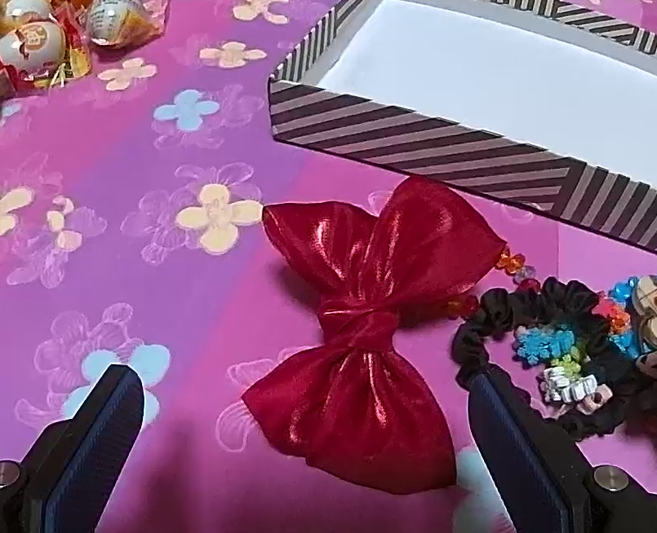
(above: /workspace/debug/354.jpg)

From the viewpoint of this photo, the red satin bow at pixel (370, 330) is 162 mm away.
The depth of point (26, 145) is 255 mm.
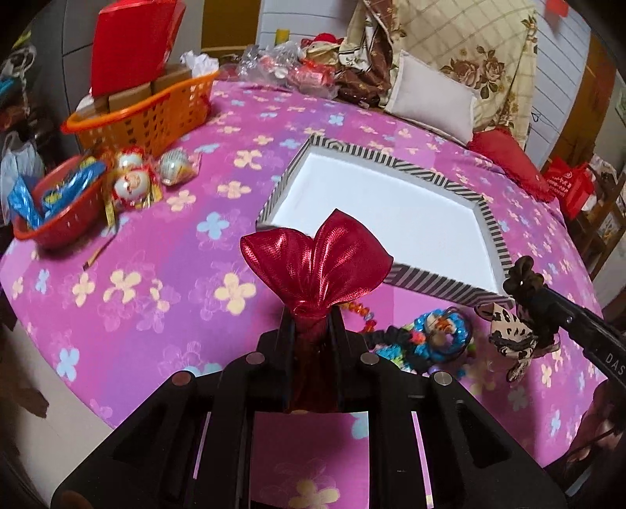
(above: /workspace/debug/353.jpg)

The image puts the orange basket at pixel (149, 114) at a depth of 259 mm.
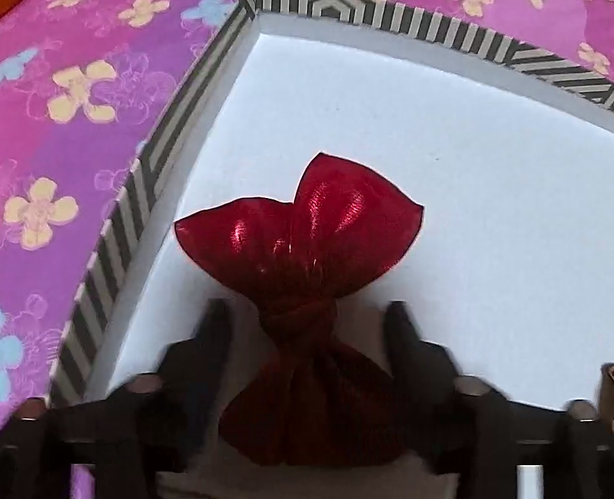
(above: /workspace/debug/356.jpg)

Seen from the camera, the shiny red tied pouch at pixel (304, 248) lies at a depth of 129 mm.
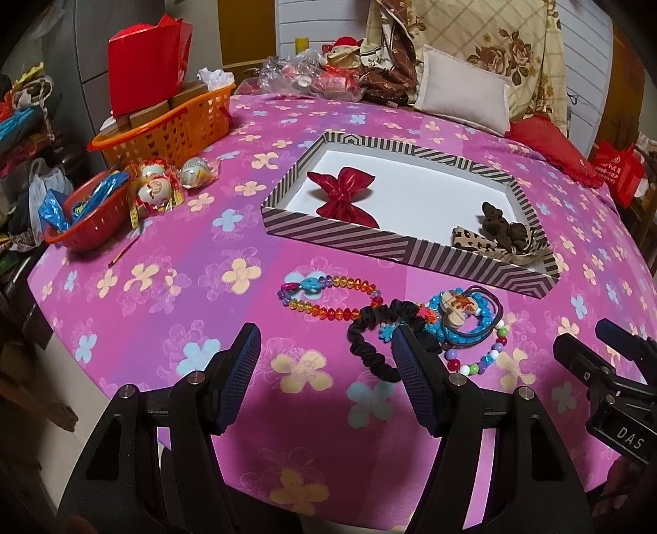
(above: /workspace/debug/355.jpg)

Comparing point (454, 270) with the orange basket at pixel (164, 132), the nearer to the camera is point (454, 270).
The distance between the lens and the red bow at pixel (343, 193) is 283 mm.
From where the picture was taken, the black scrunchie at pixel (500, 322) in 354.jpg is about 175 mm away.
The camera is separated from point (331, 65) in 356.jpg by 196 mm.
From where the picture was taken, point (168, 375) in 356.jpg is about 85 mm away.
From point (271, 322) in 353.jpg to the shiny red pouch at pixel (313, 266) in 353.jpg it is 112 mm.
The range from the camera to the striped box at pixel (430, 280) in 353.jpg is 221 mm.
